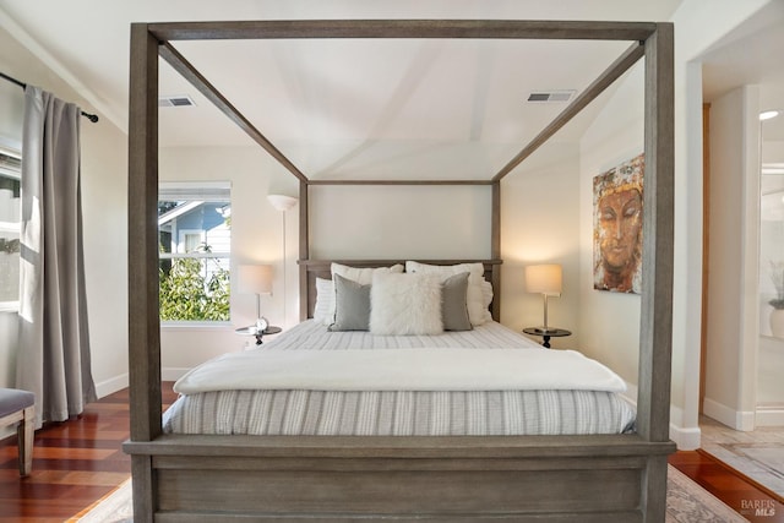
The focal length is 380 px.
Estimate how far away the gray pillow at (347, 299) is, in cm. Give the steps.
Opposite edges: (338, 274), (338, 331)
Actual span ≈ 39.5 cm
Span in pixels = 331 − 274 = 57 px
Depth = focal length × actual span ÷ span in pixels = 380 × 39.5 ÷ 57 = 263.3 cm
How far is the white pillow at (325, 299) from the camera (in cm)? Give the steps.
Opposite edges: (326, 279), (323, 324)
Actual span ≈ 36.7 cm
Span in pixels = √((326 − 323)² + (324 − 279)²) = 45 px
Depth = focal length × actual span ÷ span in pixels = 380 × 36.7 ÷ 45 = 309.9 cm
